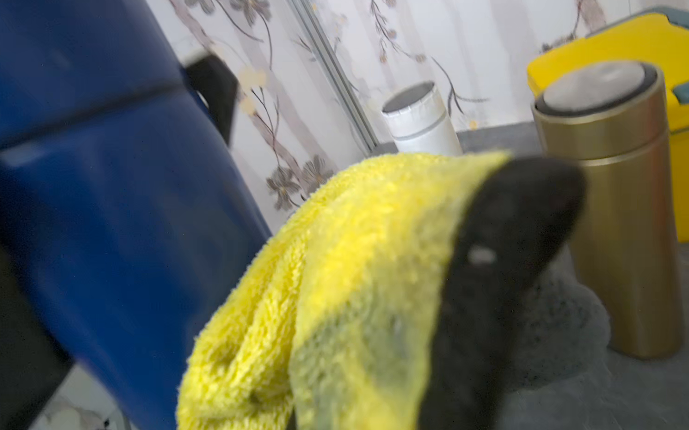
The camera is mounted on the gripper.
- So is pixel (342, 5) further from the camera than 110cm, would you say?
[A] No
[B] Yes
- [A] No
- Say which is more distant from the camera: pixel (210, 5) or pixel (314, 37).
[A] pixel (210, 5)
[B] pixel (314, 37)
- [B] pixel (314, 37)
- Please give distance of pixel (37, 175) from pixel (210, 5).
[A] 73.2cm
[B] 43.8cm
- [A] 73.2cm
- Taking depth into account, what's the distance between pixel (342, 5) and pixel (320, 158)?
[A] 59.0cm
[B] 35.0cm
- [B] 35.0cm
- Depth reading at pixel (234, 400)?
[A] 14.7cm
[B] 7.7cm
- [B] 7.7cm
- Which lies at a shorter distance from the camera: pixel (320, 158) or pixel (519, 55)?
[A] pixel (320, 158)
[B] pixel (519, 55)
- [B] pixel (519, 55)
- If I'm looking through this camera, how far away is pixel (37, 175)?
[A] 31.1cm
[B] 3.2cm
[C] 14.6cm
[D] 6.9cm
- [D] 6.9cm
